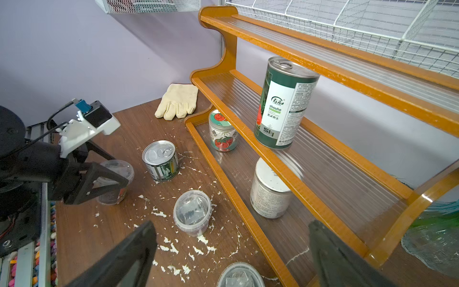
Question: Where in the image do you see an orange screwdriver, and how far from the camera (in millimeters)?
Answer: Not visible

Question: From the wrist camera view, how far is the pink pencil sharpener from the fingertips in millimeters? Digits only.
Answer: Not in frame

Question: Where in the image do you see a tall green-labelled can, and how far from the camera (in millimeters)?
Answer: x=285, y=104, 224 mm

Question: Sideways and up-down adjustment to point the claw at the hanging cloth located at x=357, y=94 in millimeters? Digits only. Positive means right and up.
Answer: Not in the image

